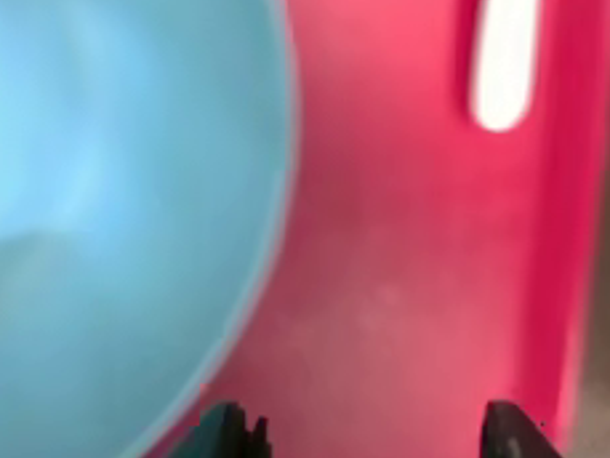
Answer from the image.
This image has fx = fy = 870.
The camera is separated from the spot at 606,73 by 260 mm.
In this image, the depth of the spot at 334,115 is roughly 216 mm.
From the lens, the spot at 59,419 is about 150 mm away.
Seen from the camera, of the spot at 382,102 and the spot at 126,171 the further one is the spot at 382,102.
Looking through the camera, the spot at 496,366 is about 294 mm away.
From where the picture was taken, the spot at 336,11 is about 206 mm away.
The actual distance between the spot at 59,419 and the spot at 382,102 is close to 116 mm.
